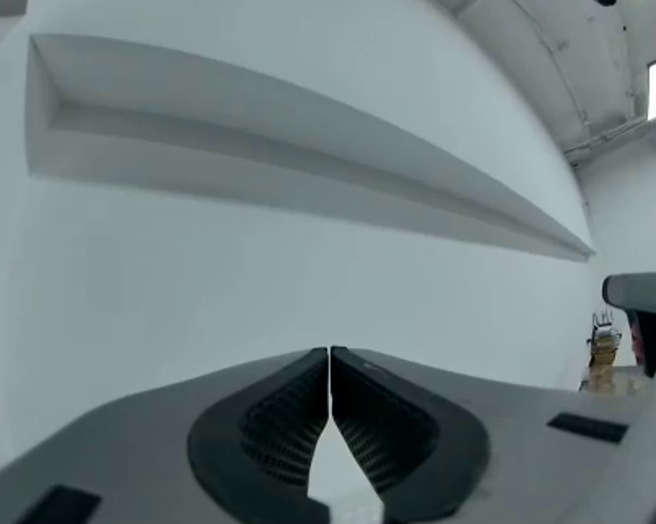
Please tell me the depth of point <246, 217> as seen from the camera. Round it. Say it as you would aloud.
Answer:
forty centimetres
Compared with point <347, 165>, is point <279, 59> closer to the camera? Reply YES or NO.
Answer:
YES
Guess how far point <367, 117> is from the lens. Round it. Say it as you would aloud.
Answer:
thirty-nine centimetres
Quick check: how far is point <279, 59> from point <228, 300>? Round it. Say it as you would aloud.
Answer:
thirty-eight centimetres
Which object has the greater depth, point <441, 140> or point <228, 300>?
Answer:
point <441, 140>
